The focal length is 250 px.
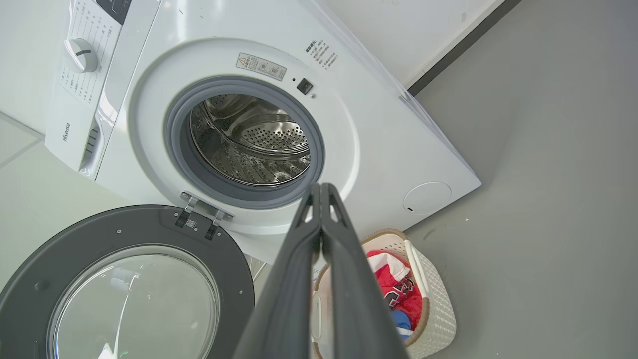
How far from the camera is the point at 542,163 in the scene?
0.508 m

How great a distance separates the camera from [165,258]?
52.7 centimetres

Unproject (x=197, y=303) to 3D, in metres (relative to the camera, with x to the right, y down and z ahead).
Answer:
(-0.266, 0.284, 0.539)

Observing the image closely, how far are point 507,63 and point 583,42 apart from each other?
180 mm

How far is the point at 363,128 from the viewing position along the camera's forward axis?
0.469 meters

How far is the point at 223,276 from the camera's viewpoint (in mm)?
586

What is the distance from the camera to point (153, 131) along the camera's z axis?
50.5 centimetres

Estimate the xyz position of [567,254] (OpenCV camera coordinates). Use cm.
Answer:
(43.0, 13.4, 40.0)

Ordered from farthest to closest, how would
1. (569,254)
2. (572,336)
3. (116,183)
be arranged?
1. (116,183)
2. (569,254)
3. (572,336)

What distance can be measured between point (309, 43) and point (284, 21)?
47 millimetres

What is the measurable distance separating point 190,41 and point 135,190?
404mm

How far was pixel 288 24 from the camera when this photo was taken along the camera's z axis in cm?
36.2

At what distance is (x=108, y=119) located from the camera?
474 mm

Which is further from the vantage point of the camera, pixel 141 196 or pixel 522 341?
pixel 141 196

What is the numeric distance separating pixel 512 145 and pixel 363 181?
1.248 feet

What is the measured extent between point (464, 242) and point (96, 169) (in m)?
0.862

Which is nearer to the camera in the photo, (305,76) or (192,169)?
(305,76)

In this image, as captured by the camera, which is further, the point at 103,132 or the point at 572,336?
the point at 103,132

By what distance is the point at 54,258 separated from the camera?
1.424 feet

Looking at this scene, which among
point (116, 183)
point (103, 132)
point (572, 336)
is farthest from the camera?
point (116, 183)

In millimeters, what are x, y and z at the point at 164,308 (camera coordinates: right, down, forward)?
(-315, 275, 499)

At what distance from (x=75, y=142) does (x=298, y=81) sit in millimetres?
509

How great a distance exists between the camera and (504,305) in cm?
43.4
